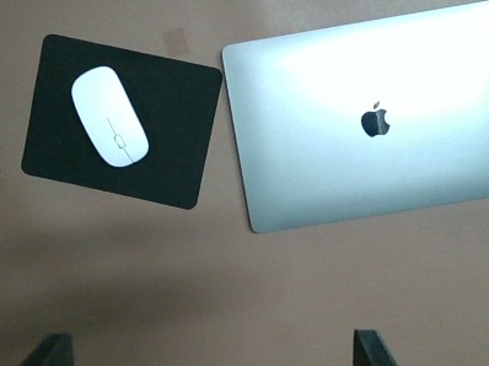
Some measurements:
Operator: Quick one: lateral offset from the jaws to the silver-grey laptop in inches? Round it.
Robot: Right by 6 inches
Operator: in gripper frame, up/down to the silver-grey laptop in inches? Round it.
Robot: Up by 3 inches
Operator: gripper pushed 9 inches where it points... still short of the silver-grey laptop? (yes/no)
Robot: Yes
